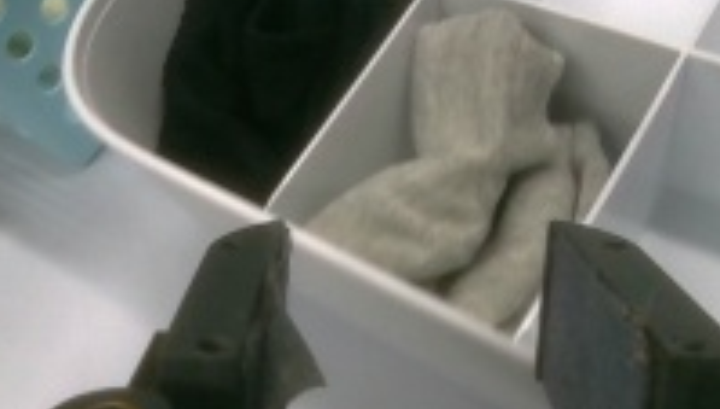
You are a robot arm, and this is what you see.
How much distance separates the camera from the grey sock near <464, 182>? Answer: The depth is 6.7 inches.
From this vantage point, how far off is the surface at <511, 103>? Answer: It's about 6.7 inches away.
Depth of the black sock near <276, 23> from the viewer? Answer: Close to 7.5 inches.
